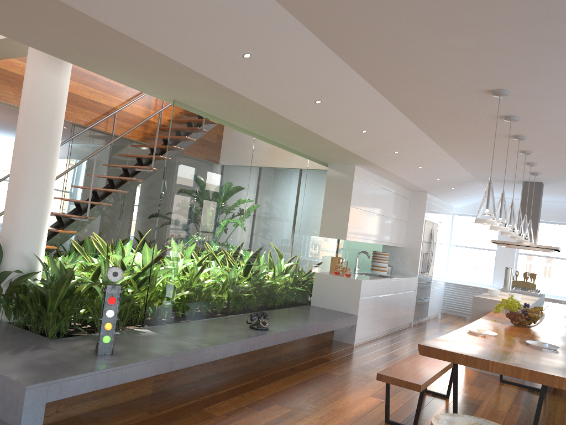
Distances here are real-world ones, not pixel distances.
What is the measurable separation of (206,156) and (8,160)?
6.41 meters

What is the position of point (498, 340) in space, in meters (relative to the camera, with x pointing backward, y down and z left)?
(-3.59, 0.94, -1.58)

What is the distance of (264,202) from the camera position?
17.6 ft

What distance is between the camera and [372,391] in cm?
431

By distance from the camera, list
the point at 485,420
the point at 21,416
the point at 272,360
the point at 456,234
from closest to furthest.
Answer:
the point at 21,416, the point at 485,420, the point at 272,360, the point at 456,234

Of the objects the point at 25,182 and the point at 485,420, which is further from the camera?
the point at 25,182

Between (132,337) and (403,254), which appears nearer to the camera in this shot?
(132,337)

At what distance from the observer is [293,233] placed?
5950mm

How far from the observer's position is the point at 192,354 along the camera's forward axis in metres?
3.50

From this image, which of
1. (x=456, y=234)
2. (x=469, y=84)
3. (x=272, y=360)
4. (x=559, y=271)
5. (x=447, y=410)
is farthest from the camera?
(x=456, y=234)

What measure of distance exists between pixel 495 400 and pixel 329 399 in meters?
1.69

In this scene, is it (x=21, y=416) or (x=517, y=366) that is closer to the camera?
(x=21, y=416)

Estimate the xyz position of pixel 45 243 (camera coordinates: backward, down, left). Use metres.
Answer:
(-3.95, 0.25, 1.92)

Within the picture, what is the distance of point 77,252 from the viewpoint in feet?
17.4

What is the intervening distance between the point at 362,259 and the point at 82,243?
14.3 ft

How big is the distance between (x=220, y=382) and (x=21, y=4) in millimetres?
3012

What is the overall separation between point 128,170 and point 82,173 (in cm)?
66

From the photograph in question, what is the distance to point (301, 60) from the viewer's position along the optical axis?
3309mm

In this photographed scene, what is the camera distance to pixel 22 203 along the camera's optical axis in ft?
12.4

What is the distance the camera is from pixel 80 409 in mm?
3081

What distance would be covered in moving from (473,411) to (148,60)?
3.74 m

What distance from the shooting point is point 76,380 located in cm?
269

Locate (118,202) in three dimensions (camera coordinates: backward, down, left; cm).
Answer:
(-669, -14, 225)
